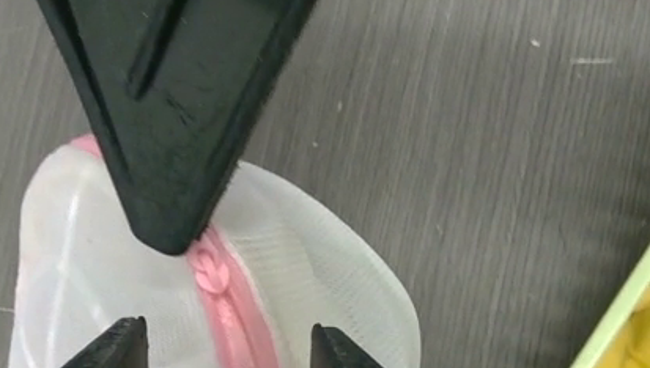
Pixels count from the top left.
Depth comparison of the surface at (284,348) and the surface at (468,106): the farther is the surface at (468,106).
Of the surface at (205,82) and the surface at (627,213), the one nearer the lens is the surface at (205,82).
The straight-line distance between the surface at (468,106) and the surface at (627,213) is 8cm.
In the comparison between the surface at (44,46) and the surface at (572,342), the closer to the camera is the surface at (572,342).
The surface at (161,203) sits 14cm from the camera.
